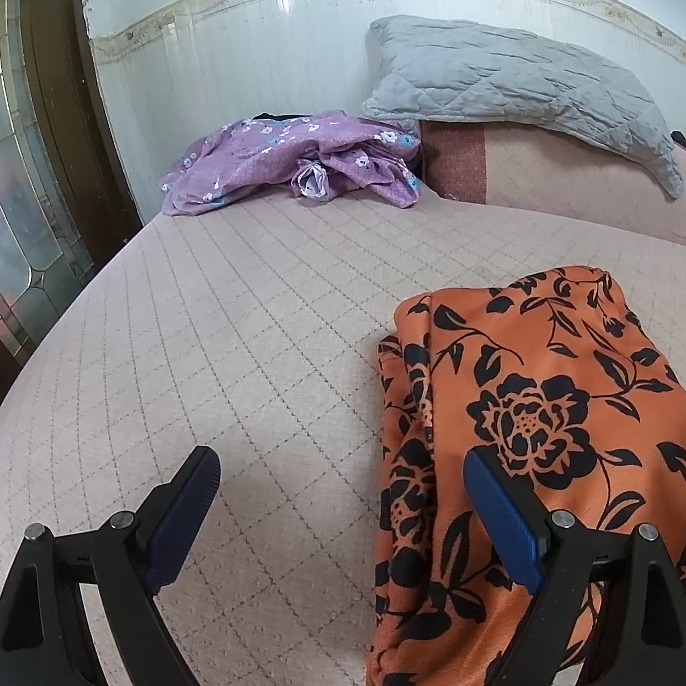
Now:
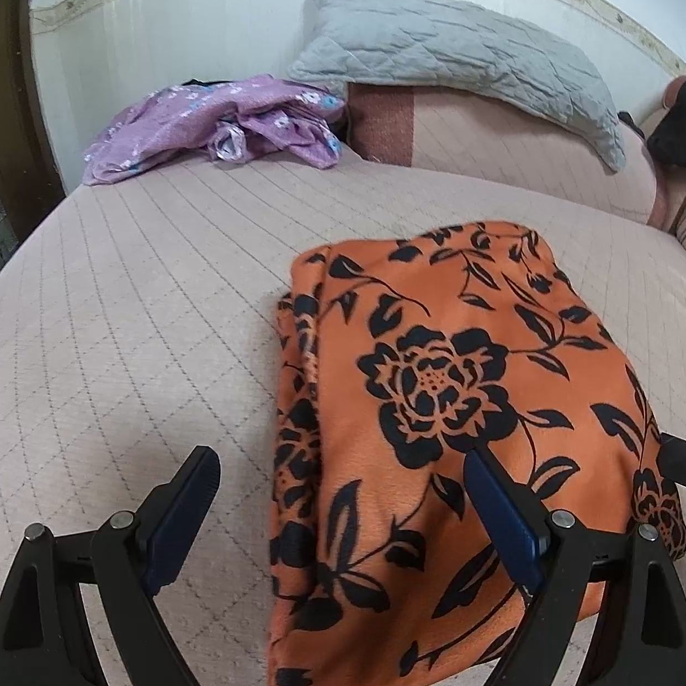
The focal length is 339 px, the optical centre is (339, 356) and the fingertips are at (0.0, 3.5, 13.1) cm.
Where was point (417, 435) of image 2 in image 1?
[513, 473]
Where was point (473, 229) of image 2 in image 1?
[555, 276]
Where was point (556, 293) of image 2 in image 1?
[628, 336]
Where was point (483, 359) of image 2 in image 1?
[568, 403]
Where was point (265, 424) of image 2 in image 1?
[369, 459]
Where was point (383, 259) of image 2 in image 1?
[480, 310]
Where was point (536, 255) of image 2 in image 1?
[610, 298]
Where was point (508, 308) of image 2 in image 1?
[588, 354]
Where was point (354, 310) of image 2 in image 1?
[461, 361]
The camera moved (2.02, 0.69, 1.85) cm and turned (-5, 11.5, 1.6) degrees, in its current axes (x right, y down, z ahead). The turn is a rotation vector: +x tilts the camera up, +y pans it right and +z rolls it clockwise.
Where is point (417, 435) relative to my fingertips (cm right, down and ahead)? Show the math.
Match in image 1: (513, 473)
Lens distortion: too large to triangulate
Depth ≈ 12.8 cm
Right of the camera = (x - centre x) · depth / focal length = (417 - 339) · 12.8 / 339 = 2.9 cm
Down from the camera = (y - centre y) · depth / focal length = (435 - 356) · 12.8 / 339 = 3.0 cm
From the fingertips = (right, down, depth) - fingertips = (2.9, 3.0, 12.8) - (0.0, 3.5, 13.1) = (2.9, -0.5, -0.3) cm
Between the fingers? maybe
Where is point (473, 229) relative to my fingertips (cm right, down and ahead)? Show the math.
Match in image 1: (555, 276)
Lens distortion: noticeable, but triangulation still works here
With the camera's turn undone = (555, 276) rotated by (5, -11.5, -1.6) degrees = (470, 249)
Shift in y = 249 - 229 = 20 px
Pixels from centre = 249 - 356 = -107 px
Depth = (focal length · move down - pixels from centre · move ahead) / shift = (339 · 0.69 - (-107) · 1.85) / 20 = (233.91 - (-197.95)) / 20 = 431.86 / 20 = 21.6 cm
Right of the camera ≈ 9.6 cm
Down from the camera ≈ -9.1 cm
From the fingertips = (right, down, depth) - fingertips = (9.6, -9.1, 21.6) - (0.0, 3.5, 13.1) = (9.6, -12.6, 8.5) cm
Between the fingers? no
